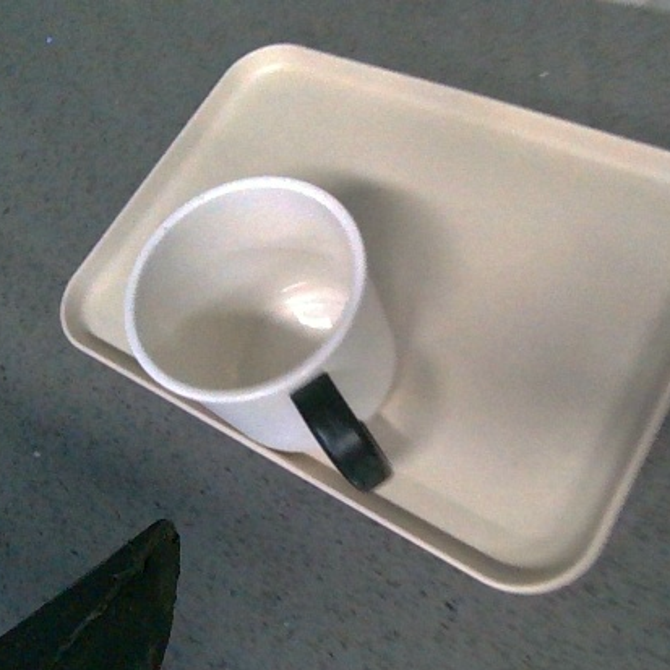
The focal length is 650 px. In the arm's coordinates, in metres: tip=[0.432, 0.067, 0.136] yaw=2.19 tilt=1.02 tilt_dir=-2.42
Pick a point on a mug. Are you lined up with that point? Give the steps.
Mug: pixel (255, 317)
Where the gripper would land if lowered vertically: (481, 663)
Offset right in the image ≈ -0.106 m
Offset up in the image ≈ 0.163 m
Image right, in the arm's axes = (cos(yaw), sin(yaw)) = (cos(2.19), sin(2.19)) = (-0.580, 0.814)
Image up, in the arm's axes = (-sin(yaw), cos(yaw)) = (-0.814, -0.580)
Move = offset right × image right + offset up × image up = -0.106 × (-0.580, 0.814) + 0.163 × (-0.814, -0.580) = (-0.071, -0.181) m
Goal = tip + move = (0.432, 0.067) + (-0.071, -0.181) = (0.361, -0.114) m
Length of the move = √((-0.071)² + (-0.181)²) = 0.194 m
Lined up (within 0.02 m)? 0.194 ≥ 0.02, so no
